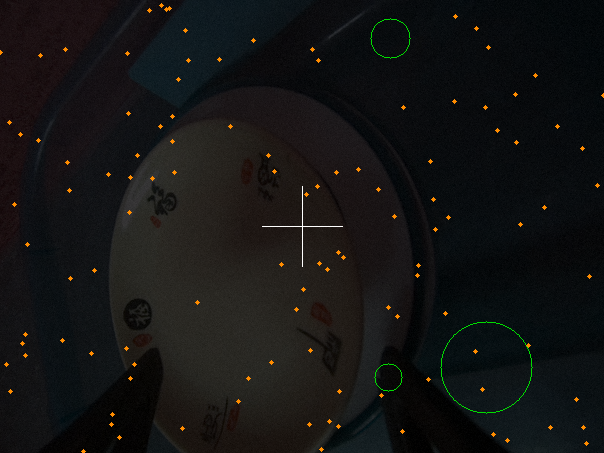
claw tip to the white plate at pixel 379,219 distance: 2.7 in
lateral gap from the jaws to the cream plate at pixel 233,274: left by 0.6 in
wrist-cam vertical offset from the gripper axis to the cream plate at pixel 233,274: up by 0.2 in
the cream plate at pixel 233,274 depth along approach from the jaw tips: 1.8 in
